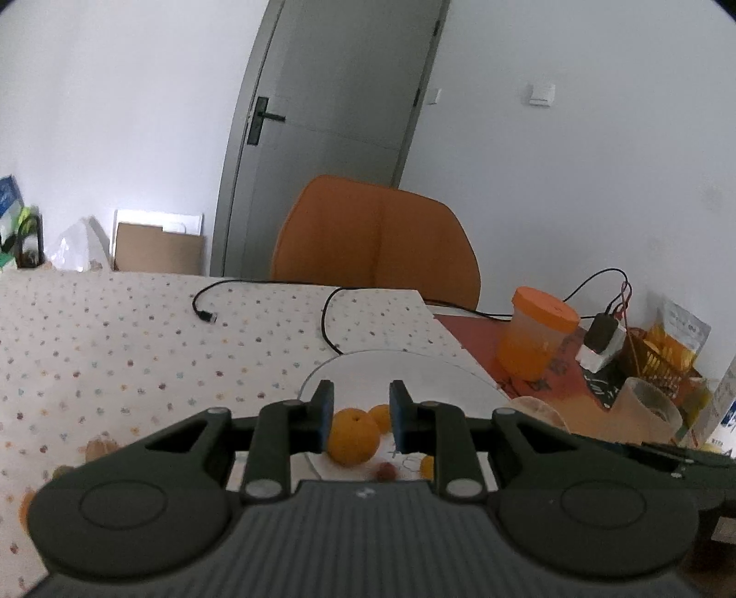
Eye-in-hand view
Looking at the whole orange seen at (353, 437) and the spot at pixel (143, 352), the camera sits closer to the whole orange seen at (353, 437).
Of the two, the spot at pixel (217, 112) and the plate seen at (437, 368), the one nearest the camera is the plate seen at (437, 368).
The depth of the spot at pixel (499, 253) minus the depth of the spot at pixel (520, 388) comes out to 67cm.
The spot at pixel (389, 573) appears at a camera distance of 4cm.
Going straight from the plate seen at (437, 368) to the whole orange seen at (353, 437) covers 14cm.
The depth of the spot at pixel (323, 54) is 123cm.
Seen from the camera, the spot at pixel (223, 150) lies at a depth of 131cm.
